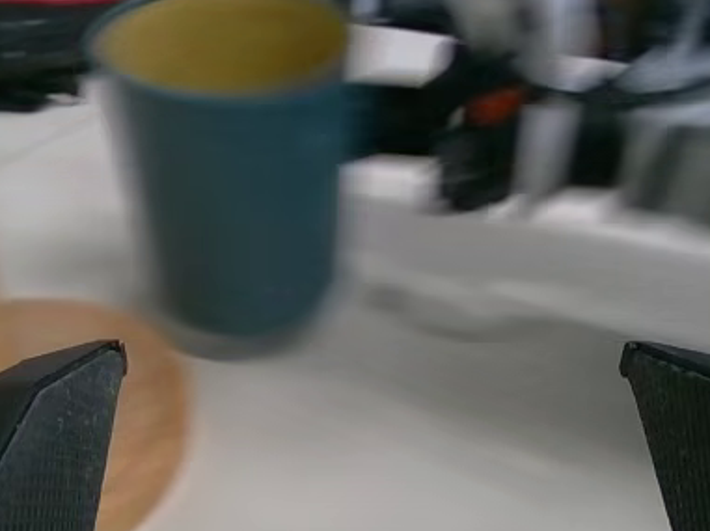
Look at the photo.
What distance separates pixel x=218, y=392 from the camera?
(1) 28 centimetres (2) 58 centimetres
(1) 28 centimetres
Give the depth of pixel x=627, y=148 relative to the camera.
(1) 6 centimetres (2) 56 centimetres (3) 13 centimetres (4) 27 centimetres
(4) 27 centimetres
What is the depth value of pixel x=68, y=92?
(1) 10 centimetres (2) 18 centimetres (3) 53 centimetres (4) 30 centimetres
(3) 53 centimetres
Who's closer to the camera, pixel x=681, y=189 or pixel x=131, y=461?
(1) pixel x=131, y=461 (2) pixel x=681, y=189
(1) pixel x=131, y=461
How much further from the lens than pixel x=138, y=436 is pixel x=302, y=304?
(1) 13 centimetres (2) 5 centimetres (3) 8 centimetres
(2) 5 centimetres
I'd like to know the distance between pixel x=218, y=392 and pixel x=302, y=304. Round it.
5 centimetres.
